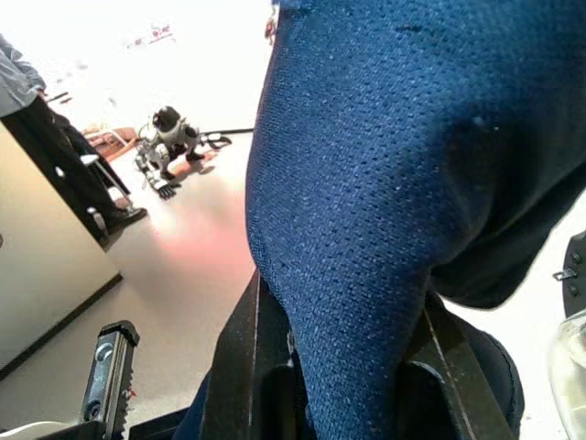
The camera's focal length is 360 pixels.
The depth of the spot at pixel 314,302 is 6.7 cm.
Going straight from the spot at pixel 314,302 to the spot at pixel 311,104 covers 3.7 cm.
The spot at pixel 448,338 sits 7.4 cm from the camera.
